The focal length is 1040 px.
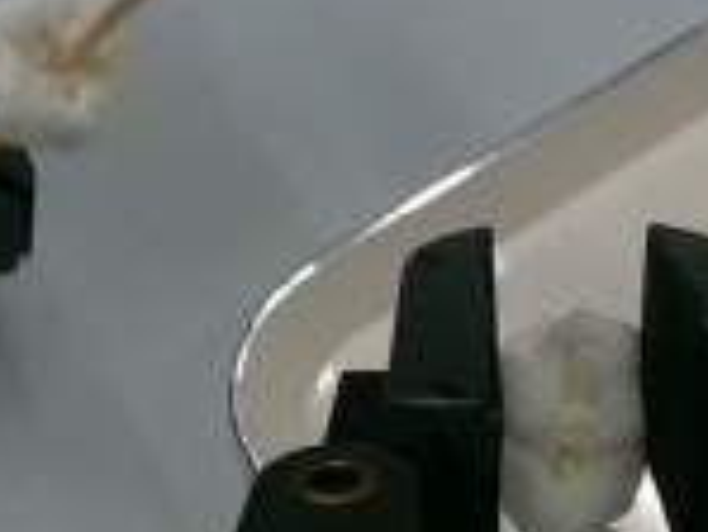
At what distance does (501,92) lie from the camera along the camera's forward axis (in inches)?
9.69

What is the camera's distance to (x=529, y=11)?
0.857 ft

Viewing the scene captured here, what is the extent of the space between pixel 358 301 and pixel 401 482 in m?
0.140

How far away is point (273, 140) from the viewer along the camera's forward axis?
26.0 cm

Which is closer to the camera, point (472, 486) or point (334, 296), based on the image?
point (472, 486)

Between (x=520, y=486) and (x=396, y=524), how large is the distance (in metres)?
0.034

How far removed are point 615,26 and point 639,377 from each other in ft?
0.565

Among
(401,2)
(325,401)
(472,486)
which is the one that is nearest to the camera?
(472,486)

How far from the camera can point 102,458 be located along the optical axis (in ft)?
0.704

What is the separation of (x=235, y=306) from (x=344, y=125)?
0.056m

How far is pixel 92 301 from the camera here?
0.799 ft

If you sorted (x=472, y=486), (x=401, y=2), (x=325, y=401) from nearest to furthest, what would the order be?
(x=472, y=486)
(x=325, y=401)
(x=401, y=2)

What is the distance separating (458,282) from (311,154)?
0.539ft

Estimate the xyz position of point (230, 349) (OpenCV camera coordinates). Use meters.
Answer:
(-0.025, 0.017, 0.222)

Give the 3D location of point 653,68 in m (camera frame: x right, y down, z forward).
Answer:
(0.063, -0.041, 0.210)

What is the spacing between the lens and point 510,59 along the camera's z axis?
25.2 centimetres

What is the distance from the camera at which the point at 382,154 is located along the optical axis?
245mm

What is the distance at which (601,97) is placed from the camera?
0.685 feet

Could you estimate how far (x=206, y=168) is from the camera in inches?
10.27

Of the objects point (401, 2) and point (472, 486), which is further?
point (401, 2)

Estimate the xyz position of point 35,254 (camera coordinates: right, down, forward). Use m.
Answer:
(-0.075, -0.003, 0.259)
